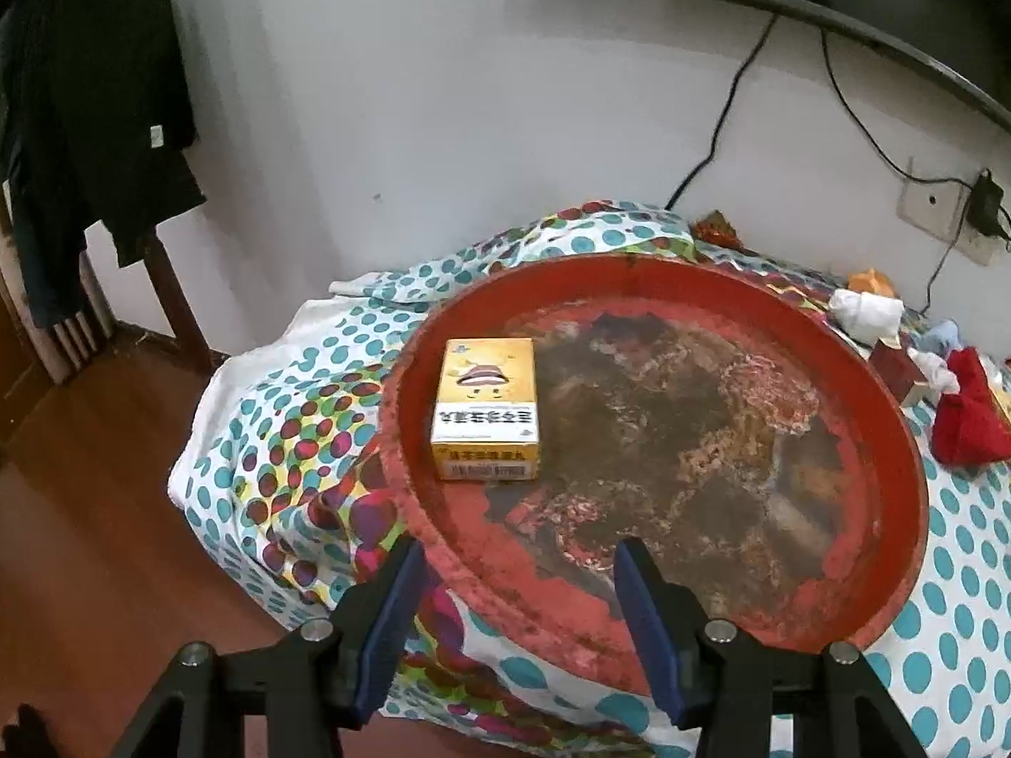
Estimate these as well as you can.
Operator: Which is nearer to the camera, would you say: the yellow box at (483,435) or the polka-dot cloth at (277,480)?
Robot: the yellow box
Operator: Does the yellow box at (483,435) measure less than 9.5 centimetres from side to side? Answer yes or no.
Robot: yes
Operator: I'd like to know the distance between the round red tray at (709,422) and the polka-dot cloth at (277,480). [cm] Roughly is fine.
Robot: 37 centimetres
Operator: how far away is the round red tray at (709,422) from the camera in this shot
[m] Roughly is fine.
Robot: 0.26 metres
